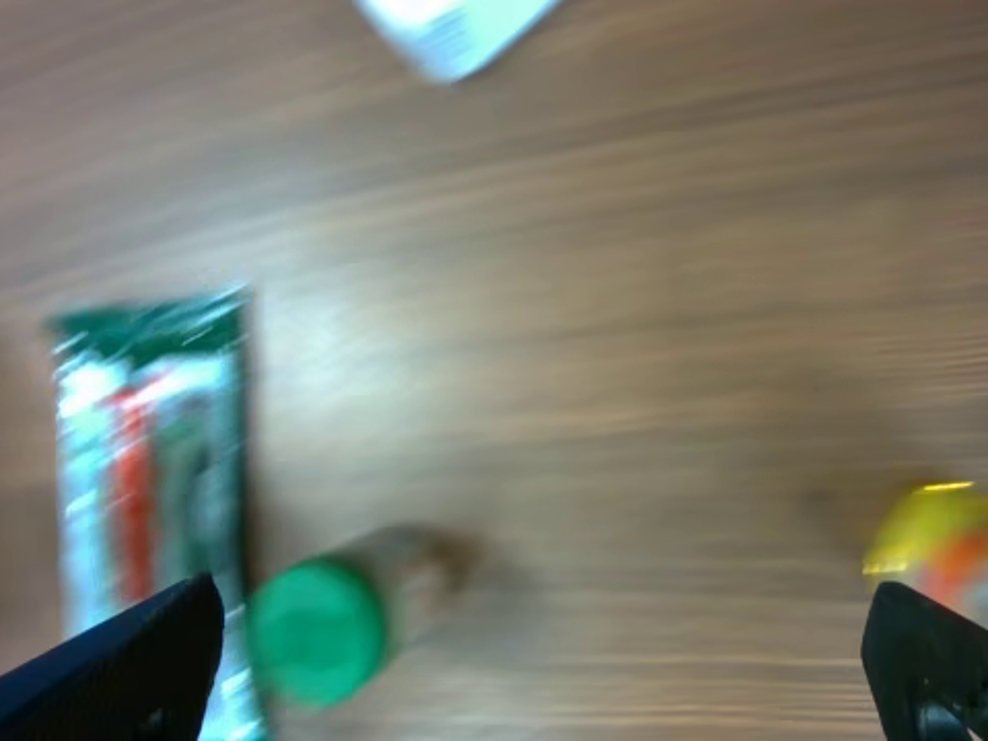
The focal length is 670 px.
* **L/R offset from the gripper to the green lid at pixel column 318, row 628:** Left: 10 cm
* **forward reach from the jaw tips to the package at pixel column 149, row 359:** 31 cm
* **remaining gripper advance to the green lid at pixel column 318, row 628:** 15 cm
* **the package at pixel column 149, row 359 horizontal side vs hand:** Left
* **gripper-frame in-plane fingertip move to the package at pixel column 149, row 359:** Left: 25 cm, down: 10 cm
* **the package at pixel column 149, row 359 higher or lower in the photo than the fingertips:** Higher
